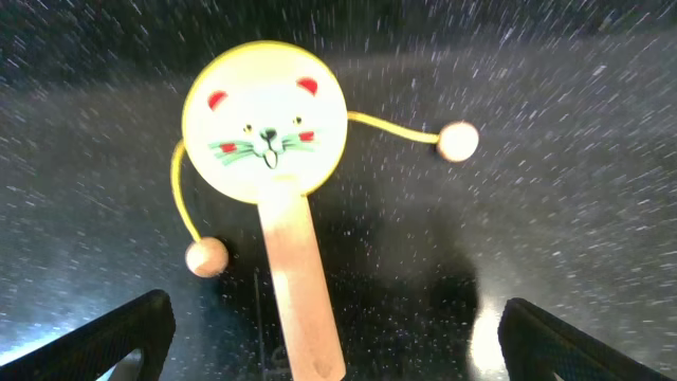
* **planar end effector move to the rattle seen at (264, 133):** left 0.8 inches and up 1.8 inches
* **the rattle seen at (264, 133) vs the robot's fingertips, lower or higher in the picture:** higher
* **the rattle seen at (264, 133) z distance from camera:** 3.6 inches
